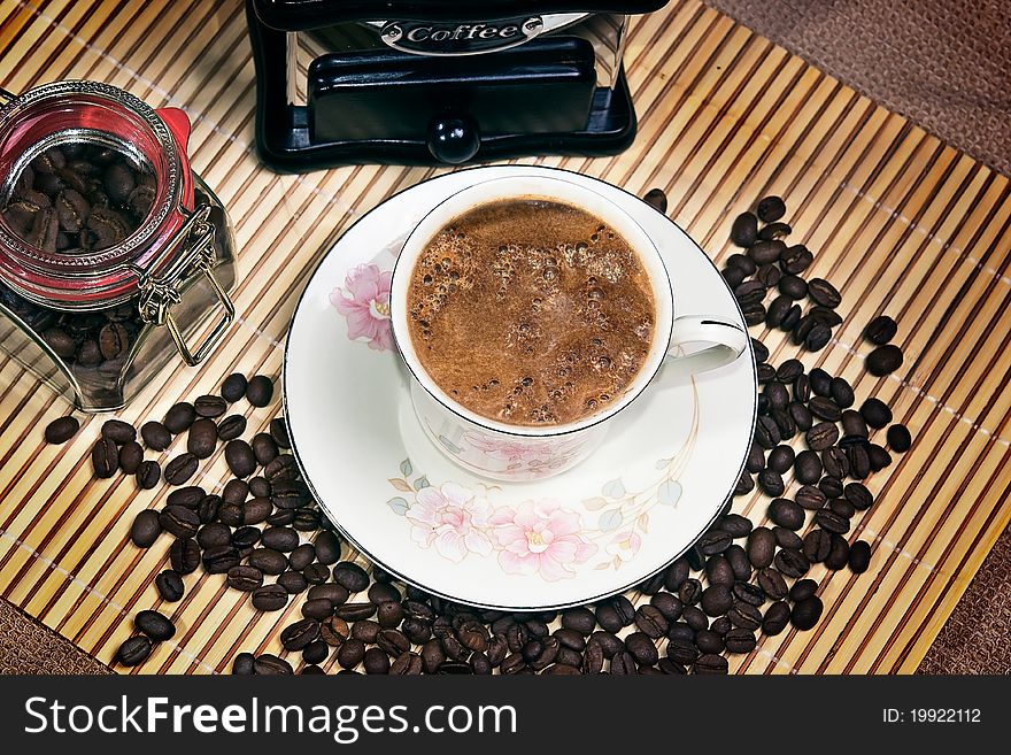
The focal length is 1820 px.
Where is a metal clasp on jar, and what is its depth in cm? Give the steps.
Location: (174, 278)
Edges: (186, 363), (190, 214)
Span in pixels = sqrt((190 - 186)^2 + (363 - 214)^2) = 149 px
Real span ≈ 4.3 cm
Depth = focal length * real span / span in pixels = 1820 * 4.3 / 149 = 52.5 cm
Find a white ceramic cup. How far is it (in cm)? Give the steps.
Location: (569, 437)
Edges: (410, 392), (727, 320)
Span in pixels = sqrt((727 - 410)^2 + (392 - 320)^2) = 325 px
Real span ≈ 9.2 cm
Depth = focal length * real span / span in pixels = 1820 * 9.2 / 325 = 51.5 cm
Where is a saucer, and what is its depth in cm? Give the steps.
Location: (467, 507)
Edges: (284, 376), (725, 500)
Span in pixels = sqrt((725 - 284)^2 + (500 - 376)^2) = 458 px
Real span ≈ 14.0 cm
Depth = focal length * real span / span in pixels = 1820 * 14.0 / 458 = 55.6 cm
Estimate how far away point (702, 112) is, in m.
0.62
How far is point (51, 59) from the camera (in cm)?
60.7
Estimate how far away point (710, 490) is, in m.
0.55
